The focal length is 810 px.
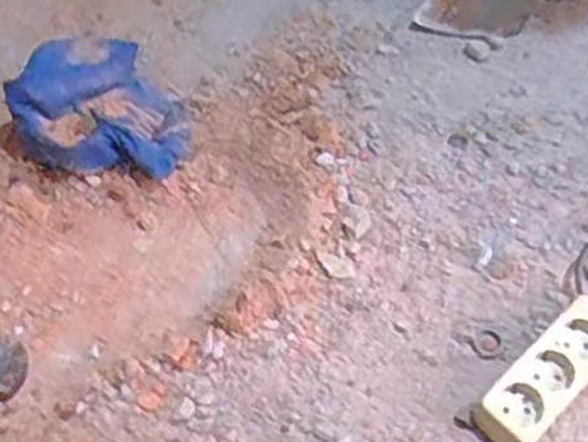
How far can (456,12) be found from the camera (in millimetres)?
1010

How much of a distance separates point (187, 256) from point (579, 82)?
0.500 meters

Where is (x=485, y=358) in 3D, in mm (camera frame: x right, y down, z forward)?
(178, 128, 763)

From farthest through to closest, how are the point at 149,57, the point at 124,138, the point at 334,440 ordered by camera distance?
the point at 149,57, the point at 124,138, the point at 334,440

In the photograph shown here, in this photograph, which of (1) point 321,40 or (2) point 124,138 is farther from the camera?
(1) point 321,40

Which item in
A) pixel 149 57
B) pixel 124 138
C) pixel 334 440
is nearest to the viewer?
pixel 334 440

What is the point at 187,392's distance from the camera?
74.2 cm

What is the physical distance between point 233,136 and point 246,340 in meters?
0.246

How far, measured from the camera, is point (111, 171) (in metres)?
0.848

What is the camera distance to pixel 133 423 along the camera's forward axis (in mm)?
718

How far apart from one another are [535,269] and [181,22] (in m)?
0.539

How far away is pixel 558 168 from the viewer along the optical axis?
0.884 meters

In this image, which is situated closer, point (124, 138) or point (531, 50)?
point (124, 138)

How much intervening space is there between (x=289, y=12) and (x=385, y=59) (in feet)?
0.475

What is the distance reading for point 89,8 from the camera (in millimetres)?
1041

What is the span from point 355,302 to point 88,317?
260 mm

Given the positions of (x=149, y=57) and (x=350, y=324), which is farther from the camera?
(x=149, y=57)

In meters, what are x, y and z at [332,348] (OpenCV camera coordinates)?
(0.036, 0.120, 0.769)

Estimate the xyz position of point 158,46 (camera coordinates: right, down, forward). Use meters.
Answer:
(-0.170, -0.219, 1.008)

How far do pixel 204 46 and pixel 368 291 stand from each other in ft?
1.313

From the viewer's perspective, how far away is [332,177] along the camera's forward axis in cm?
85.9

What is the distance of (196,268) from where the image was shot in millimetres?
819

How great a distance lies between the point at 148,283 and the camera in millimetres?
813
